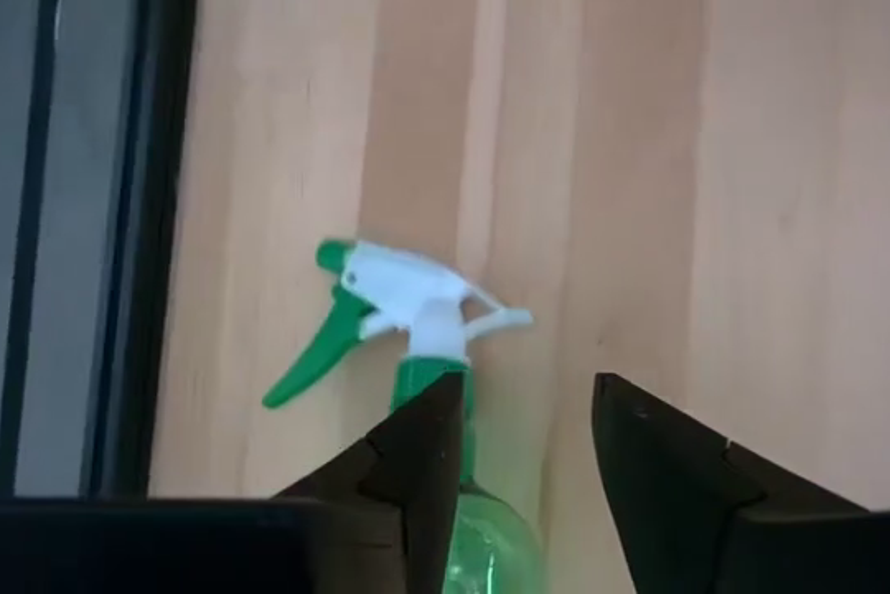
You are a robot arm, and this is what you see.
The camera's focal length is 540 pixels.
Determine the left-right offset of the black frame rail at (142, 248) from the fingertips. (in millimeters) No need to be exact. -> left by 172
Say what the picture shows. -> A spray bottle with a green and white nozzle lies on a wooden surface beneath dark gripper fingers, with a dark-edged grey panel on the left.
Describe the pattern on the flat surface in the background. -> wood grain in light and darker stripes
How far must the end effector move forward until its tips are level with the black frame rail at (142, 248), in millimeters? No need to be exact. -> 151
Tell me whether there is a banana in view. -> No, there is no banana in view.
